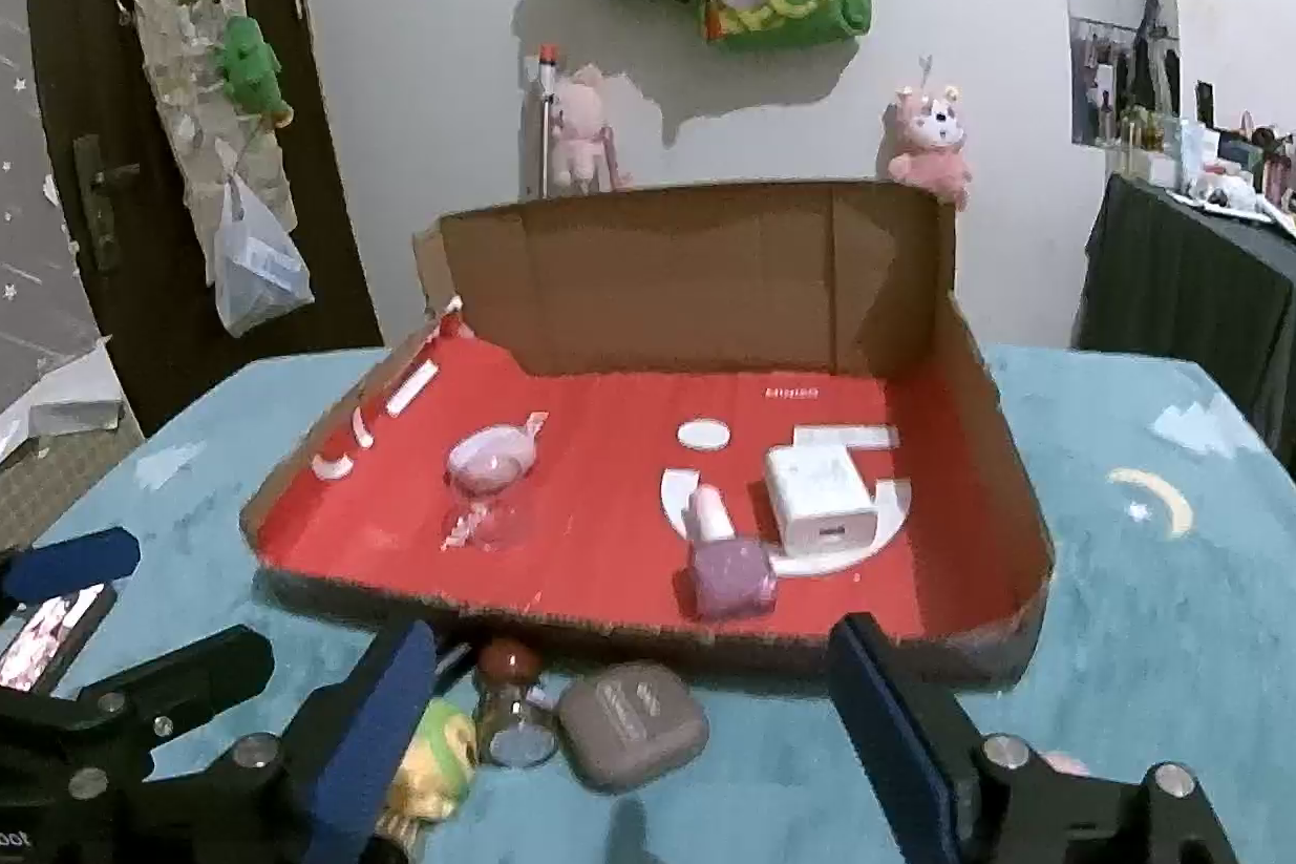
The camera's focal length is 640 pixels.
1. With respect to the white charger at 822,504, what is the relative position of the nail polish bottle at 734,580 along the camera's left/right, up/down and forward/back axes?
Left 4.6 cm, down 3.0 cm, back 2.2 cm
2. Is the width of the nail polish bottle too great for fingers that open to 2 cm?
Yes
